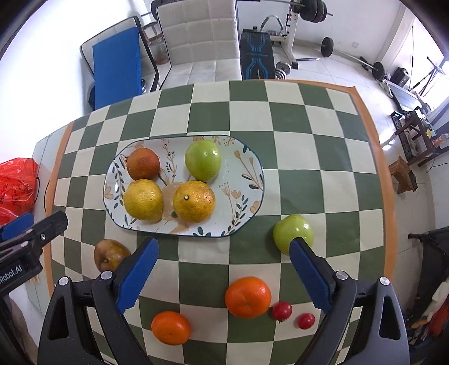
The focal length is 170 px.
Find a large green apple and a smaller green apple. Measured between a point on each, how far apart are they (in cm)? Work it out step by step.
Large green apple: pixel (203, 160), depth: about 22.8 cm
Smaller green apple: pixel (293, 231), depth: about 20.6 cm
Gap across the image: about 14.9 cm
Depth gap = 22.8 - 20.6 = 2.2 cm
Total distance = sqrt(gap across the image^2 + depth gap^2) = sqrt(14.9^2 + 2.2^2) = 15.1 cm
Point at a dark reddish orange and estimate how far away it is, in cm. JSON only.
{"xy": [143, 164], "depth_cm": 23.3}
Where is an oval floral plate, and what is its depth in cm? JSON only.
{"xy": [247, 179], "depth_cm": 25.8}
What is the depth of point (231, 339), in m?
0.207
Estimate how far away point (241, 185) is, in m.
0.260
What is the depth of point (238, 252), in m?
0.245
